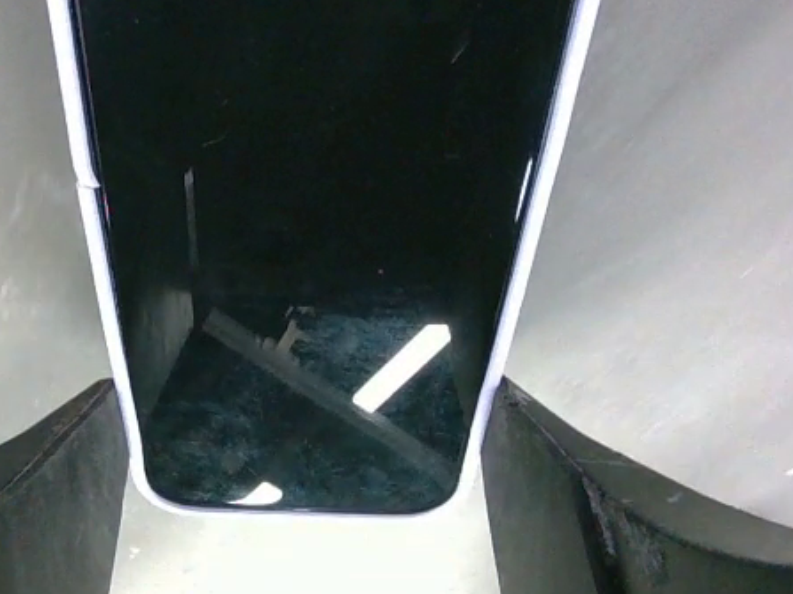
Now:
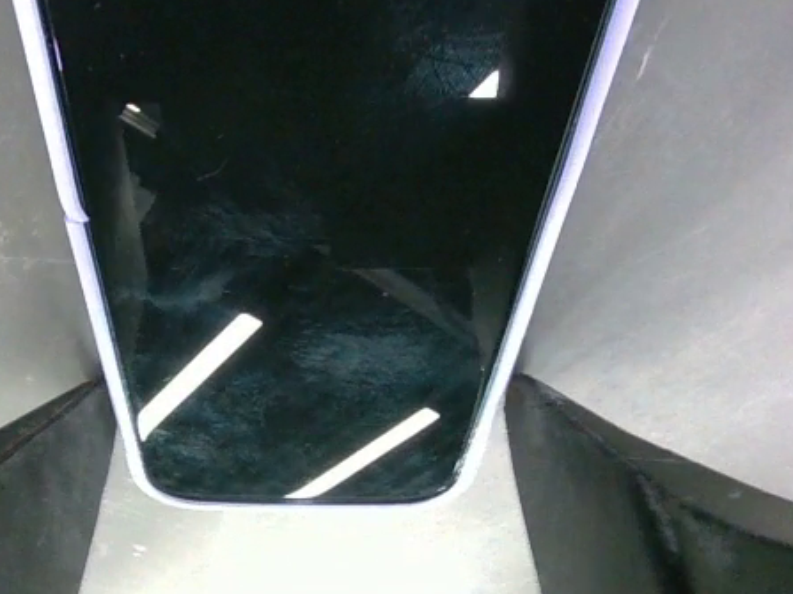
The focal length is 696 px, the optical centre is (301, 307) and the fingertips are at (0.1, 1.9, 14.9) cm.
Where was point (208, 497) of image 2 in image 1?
[206, 501]
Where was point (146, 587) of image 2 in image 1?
[145, 589]
